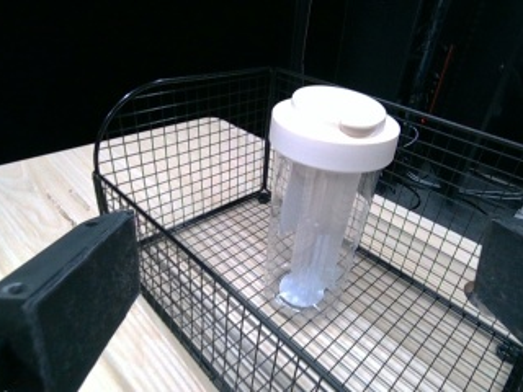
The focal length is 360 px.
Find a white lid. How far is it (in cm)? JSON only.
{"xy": [335, 131], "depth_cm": 20.7}
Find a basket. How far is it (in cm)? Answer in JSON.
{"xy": [407, 338], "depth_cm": 29.8}
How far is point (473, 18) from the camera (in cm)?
137.3
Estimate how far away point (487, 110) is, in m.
1.37
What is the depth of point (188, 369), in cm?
26.0
